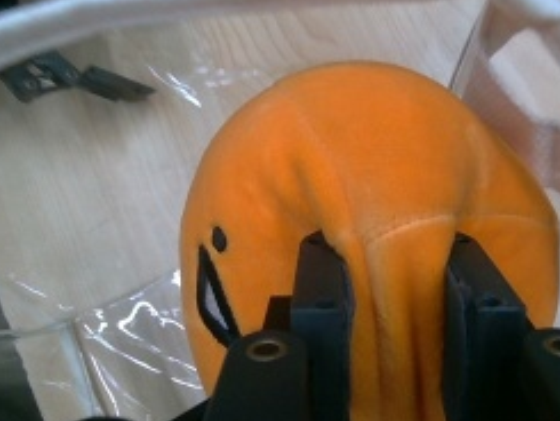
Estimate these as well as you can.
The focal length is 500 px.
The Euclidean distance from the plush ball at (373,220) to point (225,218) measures 5.3cm.
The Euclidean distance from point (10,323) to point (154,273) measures 9.3cm.
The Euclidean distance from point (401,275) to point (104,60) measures 31.2cm.
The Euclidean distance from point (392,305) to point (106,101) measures 29.8cm.
